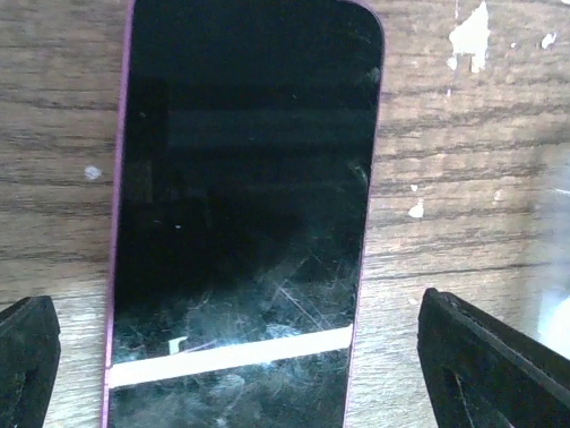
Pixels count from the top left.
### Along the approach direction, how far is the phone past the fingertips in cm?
Roughly 3.3cm.

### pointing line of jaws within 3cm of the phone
yes

